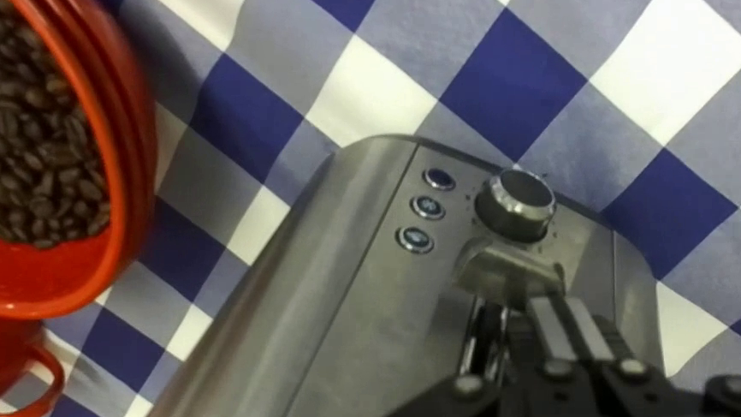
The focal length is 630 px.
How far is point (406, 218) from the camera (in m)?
0.204
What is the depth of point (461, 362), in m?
0.169
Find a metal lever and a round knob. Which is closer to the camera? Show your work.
Metal lever: at (508, 273), depth: about 17.4 cm
Round knob: at (516, 204), depth: about 20.6 cm
Depths: 17.4 < 20.6
Answer: metal lever
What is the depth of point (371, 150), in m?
0.234
